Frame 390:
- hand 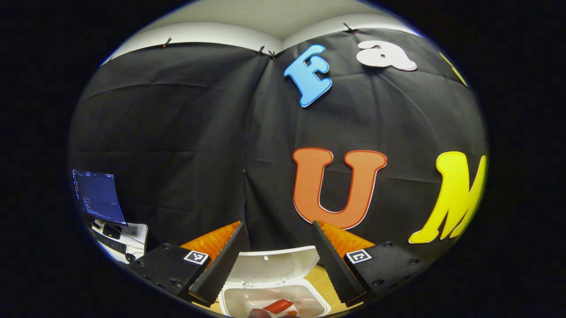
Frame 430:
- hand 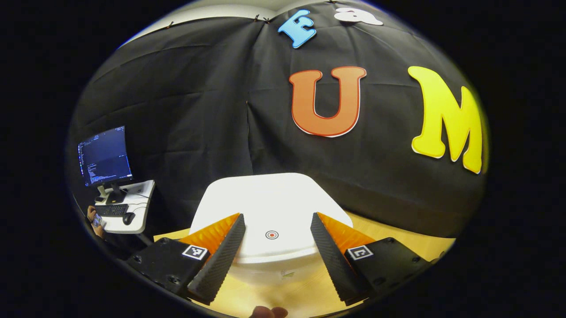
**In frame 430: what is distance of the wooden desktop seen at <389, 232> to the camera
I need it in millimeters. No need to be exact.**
355 millimeters

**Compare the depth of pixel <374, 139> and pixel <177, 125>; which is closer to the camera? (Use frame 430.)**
pixel <374, 139>

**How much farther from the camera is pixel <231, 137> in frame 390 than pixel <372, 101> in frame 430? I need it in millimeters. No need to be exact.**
317 millimeters

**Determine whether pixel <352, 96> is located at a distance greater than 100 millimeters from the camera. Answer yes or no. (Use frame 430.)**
yes

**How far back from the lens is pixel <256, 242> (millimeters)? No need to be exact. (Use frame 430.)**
125 millimeters

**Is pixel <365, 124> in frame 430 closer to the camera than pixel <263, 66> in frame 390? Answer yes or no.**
yes

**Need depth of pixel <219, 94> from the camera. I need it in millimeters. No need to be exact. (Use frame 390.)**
580 millimeters

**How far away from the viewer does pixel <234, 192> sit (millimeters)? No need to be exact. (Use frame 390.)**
647 millimeters

